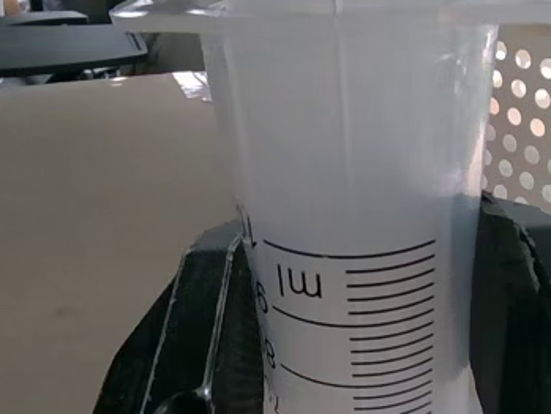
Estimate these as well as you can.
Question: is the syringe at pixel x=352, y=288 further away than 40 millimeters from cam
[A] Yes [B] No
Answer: A

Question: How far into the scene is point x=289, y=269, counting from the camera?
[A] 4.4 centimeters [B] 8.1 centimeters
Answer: B

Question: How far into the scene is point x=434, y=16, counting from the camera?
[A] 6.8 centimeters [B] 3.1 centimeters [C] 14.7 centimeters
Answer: A

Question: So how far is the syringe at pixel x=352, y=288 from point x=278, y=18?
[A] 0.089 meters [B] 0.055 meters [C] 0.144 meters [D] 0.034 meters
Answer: D

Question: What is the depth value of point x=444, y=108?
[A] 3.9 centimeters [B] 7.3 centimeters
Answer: B

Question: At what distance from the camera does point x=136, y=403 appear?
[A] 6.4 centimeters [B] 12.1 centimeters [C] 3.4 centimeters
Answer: A

